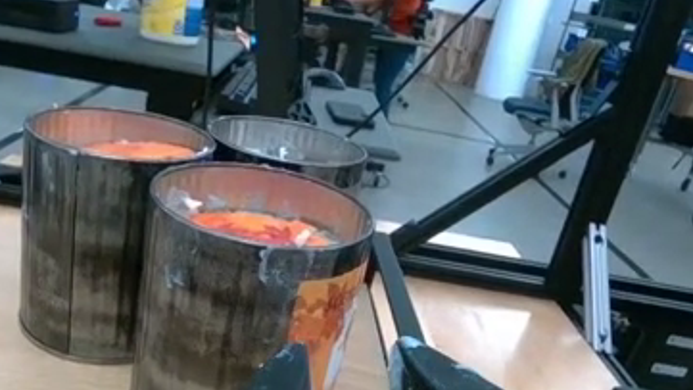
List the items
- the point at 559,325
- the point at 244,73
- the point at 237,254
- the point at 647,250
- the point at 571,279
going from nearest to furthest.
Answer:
the point at 237,254
the point at 559,325
the point at 571,279
the point at 244,73
the point at 647,250

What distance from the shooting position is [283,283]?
0.174 meters

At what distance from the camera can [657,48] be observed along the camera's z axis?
715 millimetres

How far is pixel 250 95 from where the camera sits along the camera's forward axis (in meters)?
1.099

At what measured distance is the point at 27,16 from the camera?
101.8 cm

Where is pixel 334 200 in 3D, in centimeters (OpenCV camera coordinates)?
(-0.5, 0.2, 22.9)

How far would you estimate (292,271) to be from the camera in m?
0.174

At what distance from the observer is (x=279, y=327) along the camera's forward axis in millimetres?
179

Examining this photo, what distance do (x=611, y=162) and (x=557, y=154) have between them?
6.5cm

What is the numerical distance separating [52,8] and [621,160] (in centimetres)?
88.5

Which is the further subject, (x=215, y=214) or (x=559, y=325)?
(x=559, y=325)

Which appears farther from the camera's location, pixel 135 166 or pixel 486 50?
pixel 486 50

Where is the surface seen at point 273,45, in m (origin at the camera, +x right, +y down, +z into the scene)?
(-0.075, -0.148, 0.633)

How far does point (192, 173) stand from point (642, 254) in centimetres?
359.8

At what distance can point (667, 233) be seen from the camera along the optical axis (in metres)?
3.883

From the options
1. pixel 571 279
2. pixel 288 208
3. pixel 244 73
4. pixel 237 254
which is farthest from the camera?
pixel 244 73

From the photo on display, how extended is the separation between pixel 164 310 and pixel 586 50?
17.058ft

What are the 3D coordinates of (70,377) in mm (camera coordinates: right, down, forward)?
(-106, 70, 224)

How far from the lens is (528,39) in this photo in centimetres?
516.7

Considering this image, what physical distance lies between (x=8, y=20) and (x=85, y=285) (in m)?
0.979

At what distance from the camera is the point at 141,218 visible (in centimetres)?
22.1

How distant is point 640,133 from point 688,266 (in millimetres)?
3029

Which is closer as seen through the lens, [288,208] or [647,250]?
[288,208]
